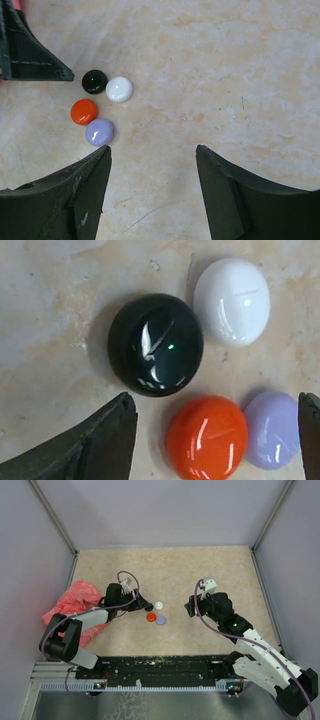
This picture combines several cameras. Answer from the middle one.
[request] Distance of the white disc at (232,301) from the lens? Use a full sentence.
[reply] Measured from the camera, the white disc at (232,301) is 7.9 inches away.
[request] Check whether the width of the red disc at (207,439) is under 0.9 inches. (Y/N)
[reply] N
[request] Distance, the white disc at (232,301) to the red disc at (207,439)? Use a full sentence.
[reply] distance from the white disc at (232,301) to the red disc at (207,439) is roughly 2.8 inches
